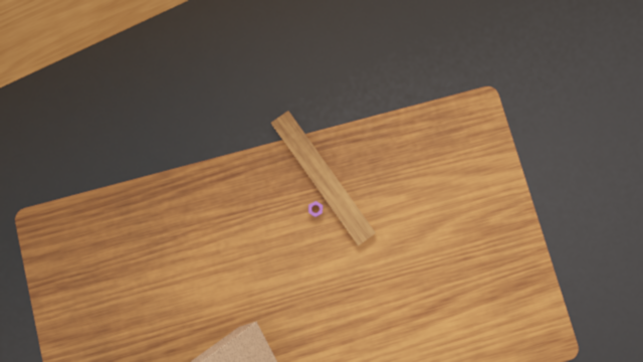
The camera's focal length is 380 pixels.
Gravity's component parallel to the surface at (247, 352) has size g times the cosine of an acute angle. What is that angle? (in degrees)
44°.

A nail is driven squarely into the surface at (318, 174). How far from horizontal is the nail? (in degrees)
90°.

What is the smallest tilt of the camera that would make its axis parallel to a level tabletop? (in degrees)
85°.

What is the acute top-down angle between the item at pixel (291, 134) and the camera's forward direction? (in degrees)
38°.

